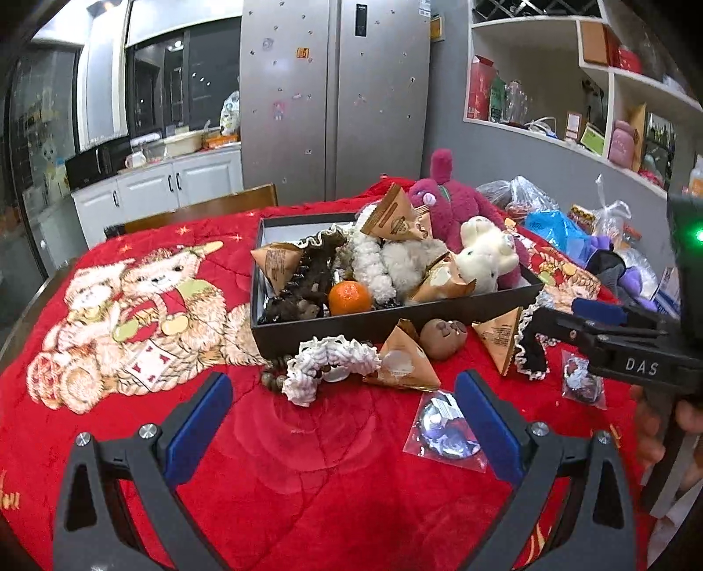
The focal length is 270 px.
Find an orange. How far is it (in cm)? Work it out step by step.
Location: (347, 296)
Edges: (328, 300), (369, 294)
Apparent size = √((369 − 328)² + (300 − 294)²) = 41 px
Actual size ≈ 3.5 cm
Depth = focal length × actual size ÷ apparent size = 270 × 3.5 ÷ 41 = 23.0 cm
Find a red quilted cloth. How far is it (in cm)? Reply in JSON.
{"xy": [294, 488], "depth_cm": 13.2}
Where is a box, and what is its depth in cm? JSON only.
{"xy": [277, 340], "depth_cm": 20.3}
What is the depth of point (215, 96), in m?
1.40
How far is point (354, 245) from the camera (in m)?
0.26
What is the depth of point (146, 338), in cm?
21.8
